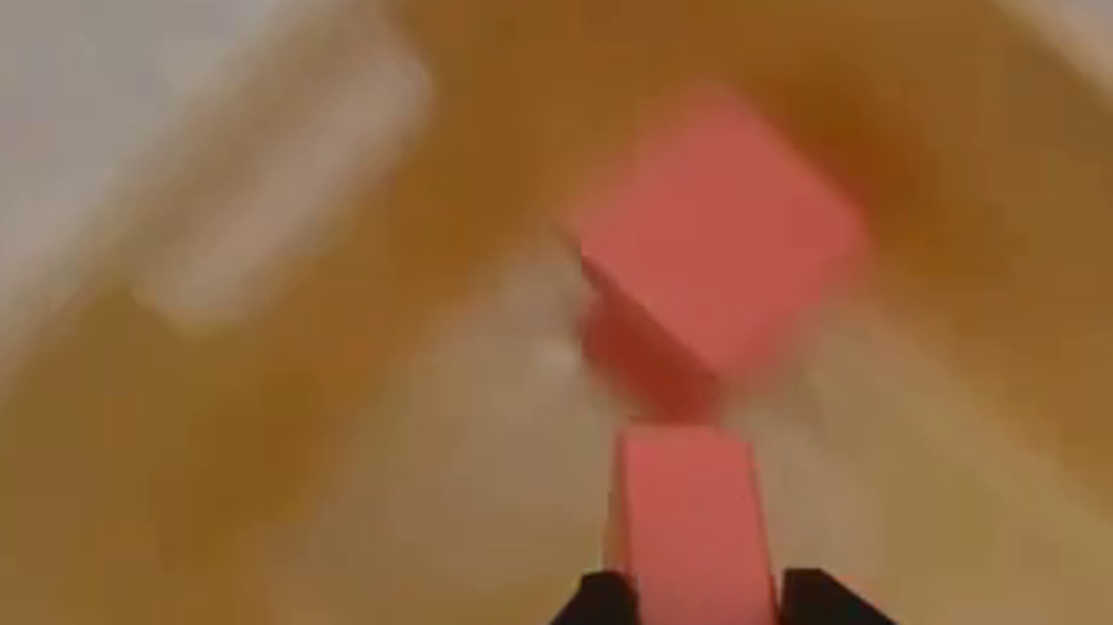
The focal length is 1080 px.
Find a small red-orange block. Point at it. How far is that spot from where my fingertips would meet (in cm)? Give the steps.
Where the fingertips would meet: at (691, 616), depth ≈ 10.9 cm
Small red-orange block: at (689, 516), depth ≈ 11.3 cm
Forward = object depth - fingertip depth = 11.3 - 10.9 = 0.4 cm
Right of the fingertips ≈ 0.0 cm
Down from the fingertips ≈ -1.0 cm
Total distance = √(forward² + right² + down²) = √(0.4² + 0.0² + (-1.0)²) = 1.1 cm
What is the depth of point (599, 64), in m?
0.193
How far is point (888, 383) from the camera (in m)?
0.200
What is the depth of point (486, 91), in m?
0.188
